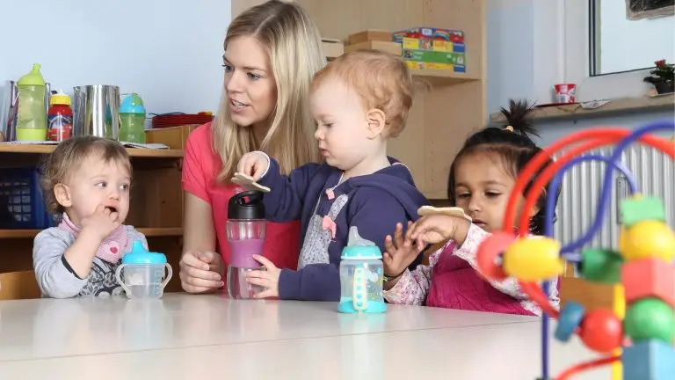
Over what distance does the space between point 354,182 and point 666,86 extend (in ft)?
7.13

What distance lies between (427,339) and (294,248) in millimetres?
1062

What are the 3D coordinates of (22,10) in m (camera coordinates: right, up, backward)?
(-1.12, 0.64, -3.09)

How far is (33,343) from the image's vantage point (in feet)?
3.01

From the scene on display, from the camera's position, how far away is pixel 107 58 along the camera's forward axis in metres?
3.27

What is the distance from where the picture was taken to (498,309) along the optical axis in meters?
1.51

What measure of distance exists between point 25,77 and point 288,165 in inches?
59.3

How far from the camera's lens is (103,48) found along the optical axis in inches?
128

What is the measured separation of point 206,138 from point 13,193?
1348 mm

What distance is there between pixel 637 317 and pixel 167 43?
3.21 metres

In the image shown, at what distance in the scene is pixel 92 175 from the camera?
1903mm

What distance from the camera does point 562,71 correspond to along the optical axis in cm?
395

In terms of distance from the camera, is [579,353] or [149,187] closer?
[579,353]

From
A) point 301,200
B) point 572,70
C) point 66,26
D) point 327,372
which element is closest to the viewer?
point 327,372

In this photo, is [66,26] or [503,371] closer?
[503,371]

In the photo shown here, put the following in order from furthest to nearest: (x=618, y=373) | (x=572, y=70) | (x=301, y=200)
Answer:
(x=572, y=70) → (x=301, y=200) → (x=618, y=373)

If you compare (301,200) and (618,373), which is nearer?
(618,373)

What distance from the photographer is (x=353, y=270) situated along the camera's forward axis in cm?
119

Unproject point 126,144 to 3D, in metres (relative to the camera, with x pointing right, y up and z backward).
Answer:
(-0.74, 0.16, -3.05)

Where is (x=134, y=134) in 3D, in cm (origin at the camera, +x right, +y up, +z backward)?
(-76, 21, -326)

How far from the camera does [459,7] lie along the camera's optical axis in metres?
4.20

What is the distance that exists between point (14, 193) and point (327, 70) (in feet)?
6.03

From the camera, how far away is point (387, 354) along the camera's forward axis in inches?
31.3
